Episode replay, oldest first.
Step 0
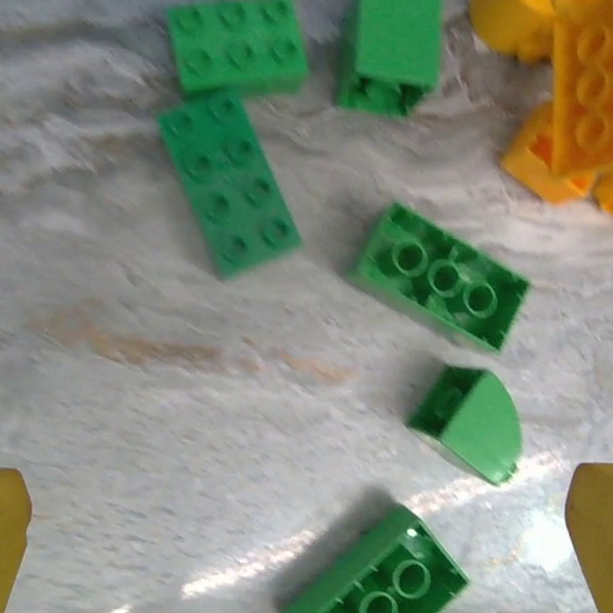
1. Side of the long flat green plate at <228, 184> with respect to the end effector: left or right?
left
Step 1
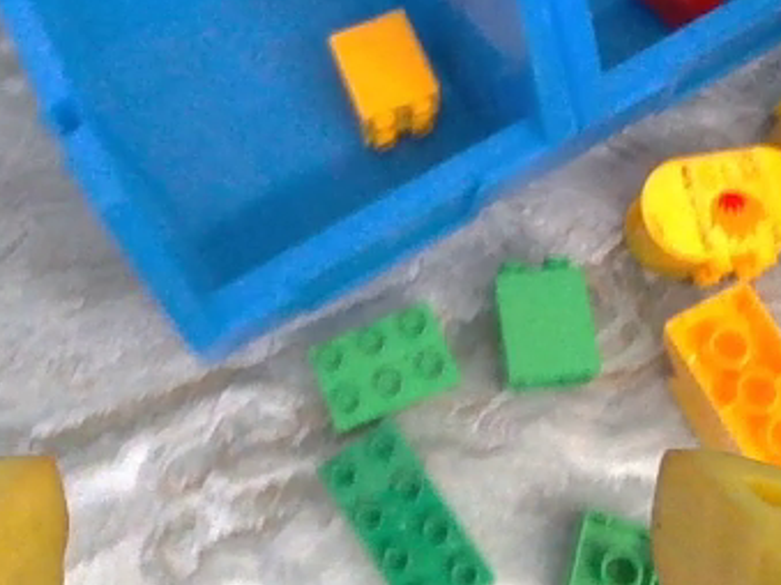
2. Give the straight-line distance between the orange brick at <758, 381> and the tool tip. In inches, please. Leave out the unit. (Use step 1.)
9.6
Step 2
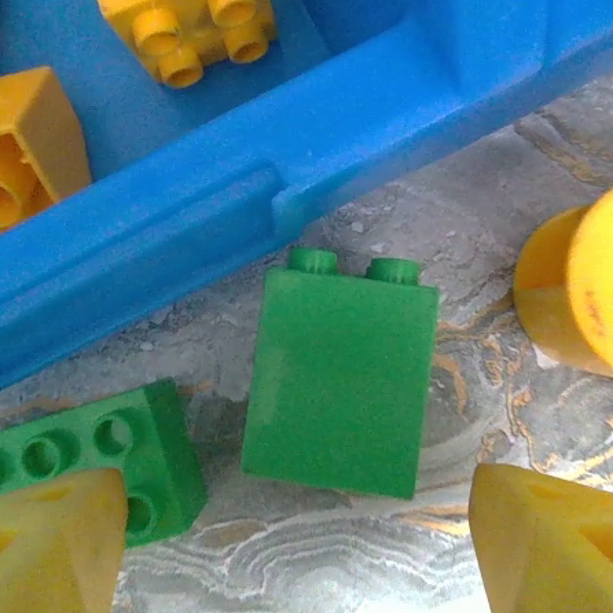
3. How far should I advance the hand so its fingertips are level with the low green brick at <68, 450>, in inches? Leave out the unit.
0.7
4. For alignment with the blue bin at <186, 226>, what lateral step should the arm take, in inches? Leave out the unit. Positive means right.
-0.6
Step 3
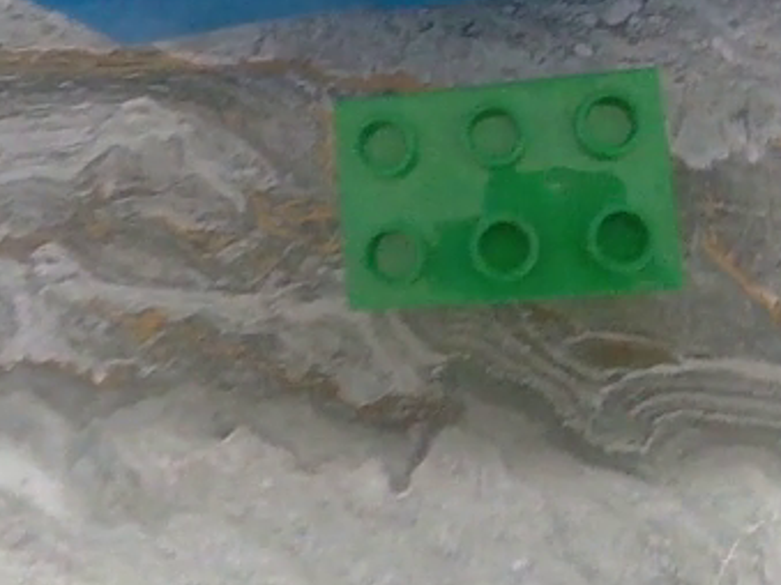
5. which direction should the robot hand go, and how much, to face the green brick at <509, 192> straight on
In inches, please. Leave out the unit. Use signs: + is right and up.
[0.9, 0.5]
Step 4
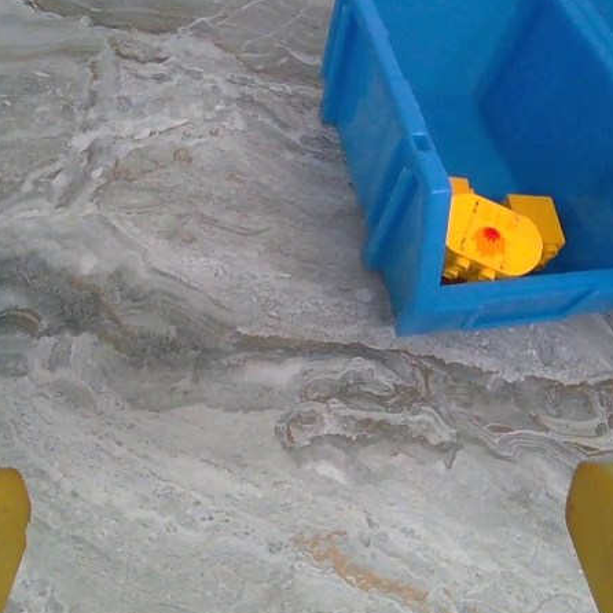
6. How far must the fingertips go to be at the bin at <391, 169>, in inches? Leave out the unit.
9.2
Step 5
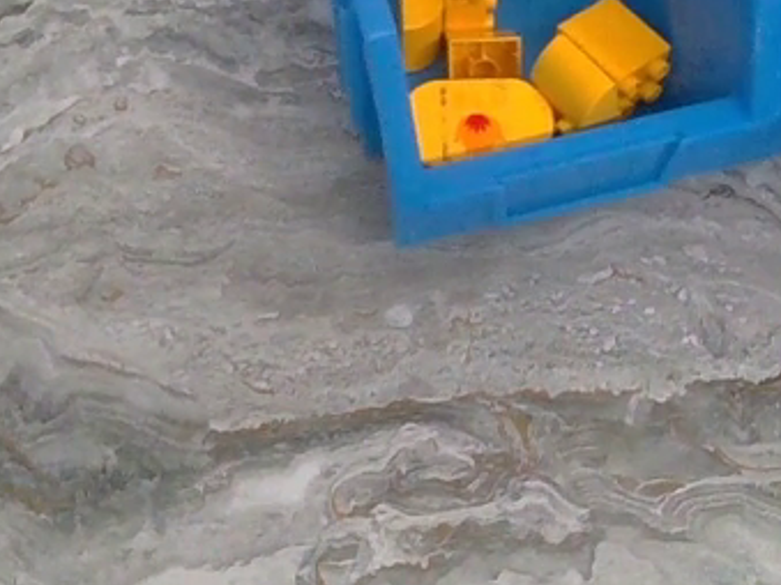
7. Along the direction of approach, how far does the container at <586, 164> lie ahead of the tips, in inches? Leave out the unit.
9.2
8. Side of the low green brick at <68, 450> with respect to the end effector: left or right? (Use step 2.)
left
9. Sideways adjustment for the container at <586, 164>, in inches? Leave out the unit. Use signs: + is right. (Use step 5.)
3.4
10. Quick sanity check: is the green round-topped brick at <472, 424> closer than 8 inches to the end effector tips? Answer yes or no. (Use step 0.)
yes
